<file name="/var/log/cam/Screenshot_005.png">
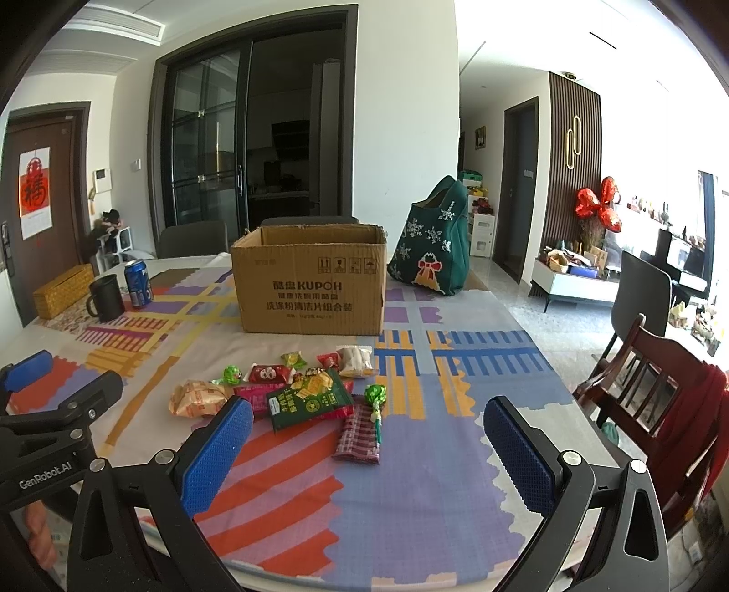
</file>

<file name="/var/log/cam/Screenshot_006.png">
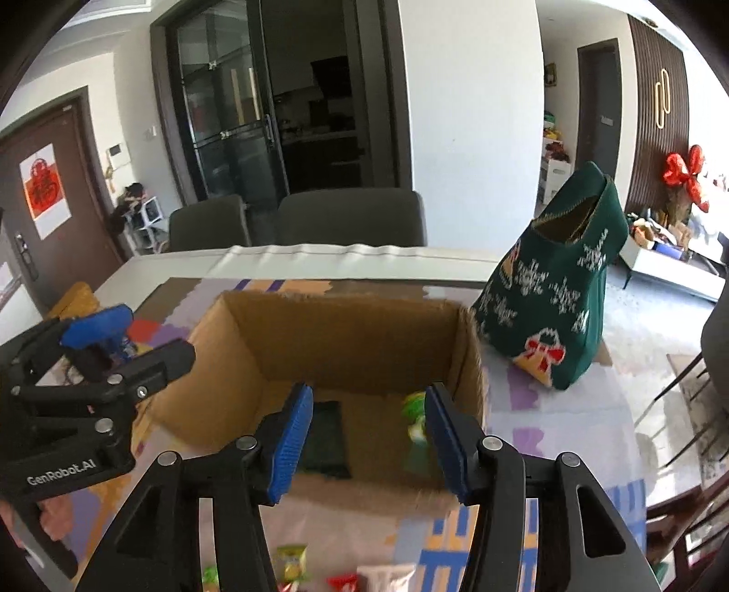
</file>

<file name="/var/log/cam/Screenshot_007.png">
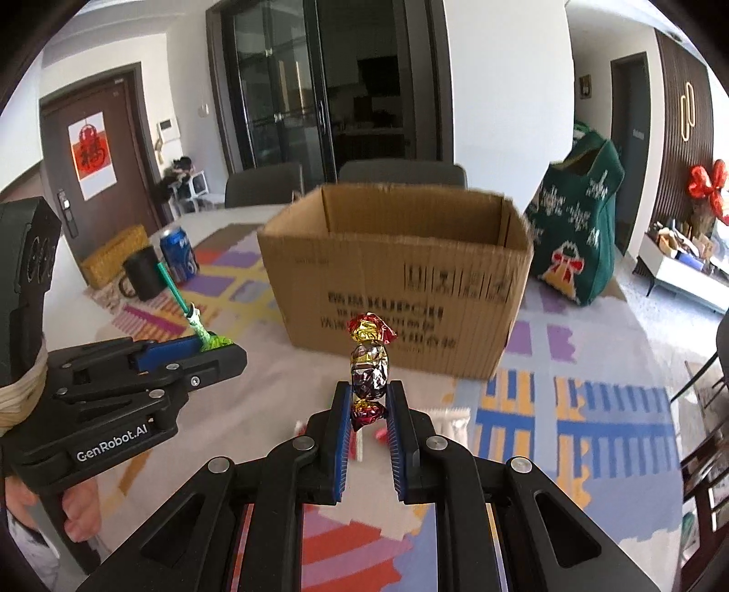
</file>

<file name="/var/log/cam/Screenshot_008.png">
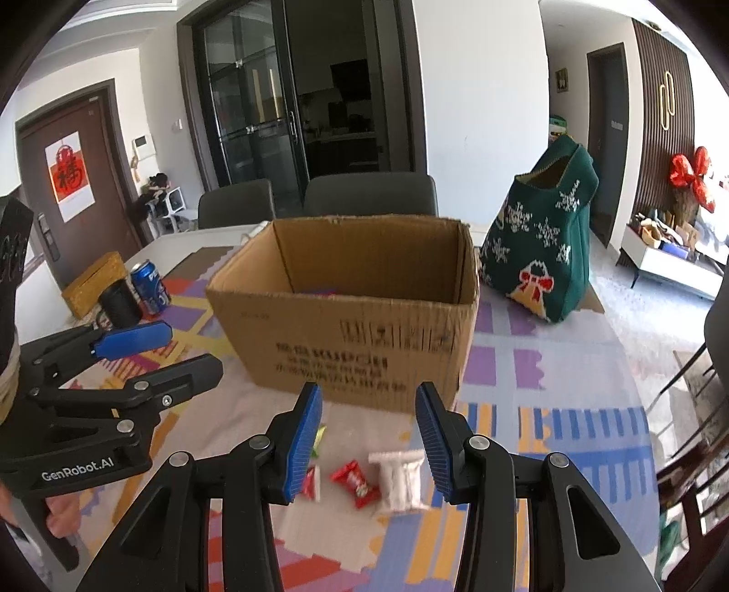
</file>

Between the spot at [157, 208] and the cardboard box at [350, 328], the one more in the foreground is the cardboard box at [350, 328].
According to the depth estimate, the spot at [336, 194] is 719 mm from the camera.
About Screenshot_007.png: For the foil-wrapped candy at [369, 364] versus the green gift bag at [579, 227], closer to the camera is the foil-wrapped candy.
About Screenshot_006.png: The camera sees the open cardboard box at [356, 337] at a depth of 257 mm.
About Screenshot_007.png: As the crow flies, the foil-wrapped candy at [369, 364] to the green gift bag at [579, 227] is 356 mm.
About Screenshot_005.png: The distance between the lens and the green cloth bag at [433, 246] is 558 mm.
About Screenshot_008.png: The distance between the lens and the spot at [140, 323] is 459 mm.
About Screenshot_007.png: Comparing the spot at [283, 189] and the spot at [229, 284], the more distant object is the spot at [283, 189].
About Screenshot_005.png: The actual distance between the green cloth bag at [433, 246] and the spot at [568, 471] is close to 541 mm.
